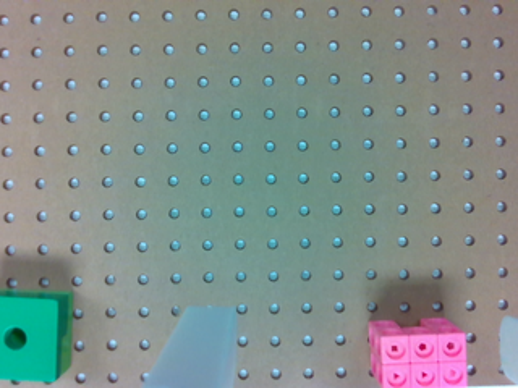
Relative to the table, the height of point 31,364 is 3 cm.
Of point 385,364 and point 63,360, point 385,364 is higher.
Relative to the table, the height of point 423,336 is 4 cm.
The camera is 39 cm above the table.
